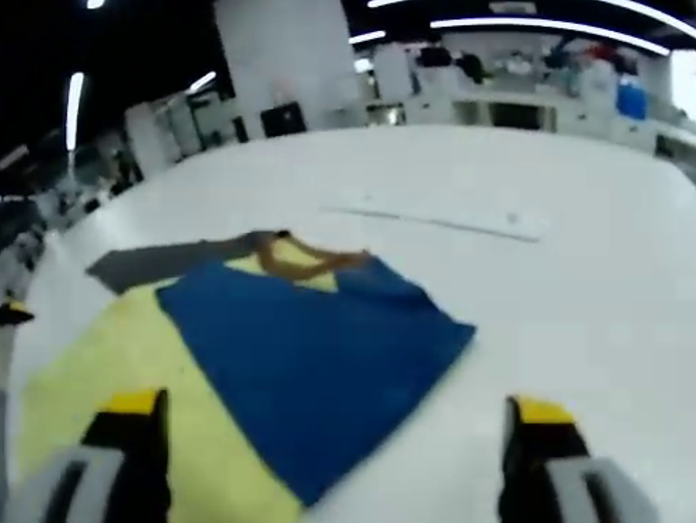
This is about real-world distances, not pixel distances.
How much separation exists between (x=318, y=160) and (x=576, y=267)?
1.991 feet

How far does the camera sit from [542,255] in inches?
9.44

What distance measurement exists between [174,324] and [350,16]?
220.67 inches

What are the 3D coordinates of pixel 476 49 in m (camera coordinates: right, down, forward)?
(2.857, -4.518, 4.653)

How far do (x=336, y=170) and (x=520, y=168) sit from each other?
0.36 meters

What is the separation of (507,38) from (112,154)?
8519 millimetres

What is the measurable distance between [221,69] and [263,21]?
880 millimetres

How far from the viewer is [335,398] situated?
0.16 meters

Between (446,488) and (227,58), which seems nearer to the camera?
(446,488)

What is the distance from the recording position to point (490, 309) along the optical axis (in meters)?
0.20

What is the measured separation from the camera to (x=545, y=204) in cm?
31.9

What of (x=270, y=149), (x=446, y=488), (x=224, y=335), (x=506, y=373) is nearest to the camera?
(x=446, y=488)

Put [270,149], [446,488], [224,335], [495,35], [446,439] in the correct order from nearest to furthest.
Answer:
[446,488]
[446,439]
[224,335]
[270,149]
[495,35]

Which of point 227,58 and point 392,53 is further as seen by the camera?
point 227,58

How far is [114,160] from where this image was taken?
13.684 ft

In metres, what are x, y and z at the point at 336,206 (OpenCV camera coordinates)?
(-0.016, -0.078, 0.412)

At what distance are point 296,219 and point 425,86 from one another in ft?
7.09

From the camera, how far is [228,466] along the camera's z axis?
0.425 ft

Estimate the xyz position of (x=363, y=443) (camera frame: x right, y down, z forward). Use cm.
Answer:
(0.9, 9.5, 13.2)

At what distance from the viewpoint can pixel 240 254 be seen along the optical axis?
339 millimetres

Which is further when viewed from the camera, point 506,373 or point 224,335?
point 224,335

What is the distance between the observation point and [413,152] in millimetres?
603

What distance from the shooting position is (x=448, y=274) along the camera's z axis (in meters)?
0.25
